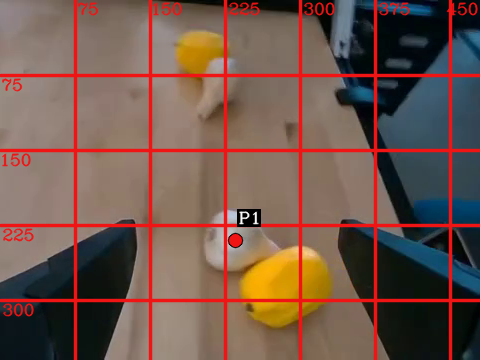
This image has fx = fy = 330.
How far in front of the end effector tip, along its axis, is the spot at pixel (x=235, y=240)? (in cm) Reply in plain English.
Around 10.4 centimetres forward.

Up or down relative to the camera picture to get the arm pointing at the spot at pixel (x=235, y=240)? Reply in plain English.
That's a move down.

